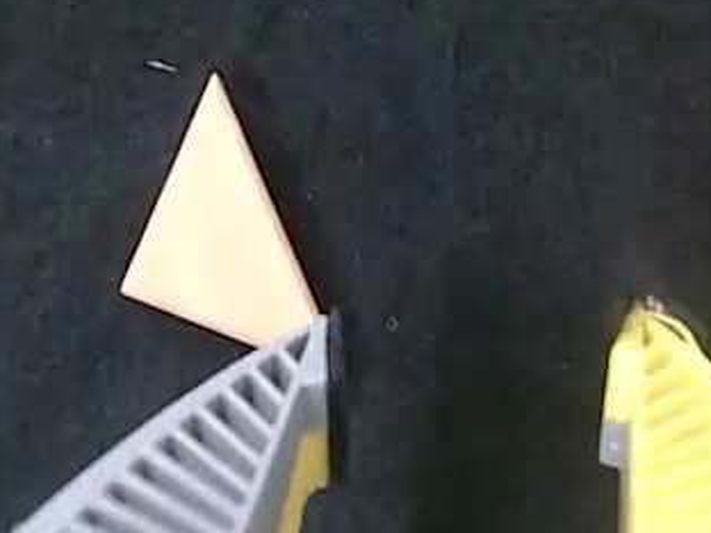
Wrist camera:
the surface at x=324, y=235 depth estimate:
155 mm
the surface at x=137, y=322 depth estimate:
154 mm
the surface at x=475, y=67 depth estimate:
159 mm
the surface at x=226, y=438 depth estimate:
110 mm
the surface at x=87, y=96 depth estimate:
160 mm
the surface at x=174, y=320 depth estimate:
154 mm
